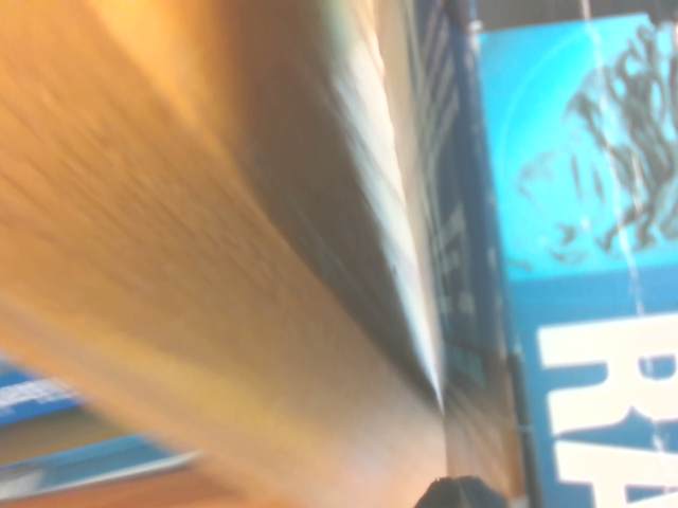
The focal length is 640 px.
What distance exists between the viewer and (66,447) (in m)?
0.319

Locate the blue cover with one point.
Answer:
[592, 212]

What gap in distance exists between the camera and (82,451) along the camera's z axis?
317mm

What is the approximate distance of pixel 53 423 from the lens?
1.062ft

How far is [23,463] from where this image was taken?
32.6 centimetres
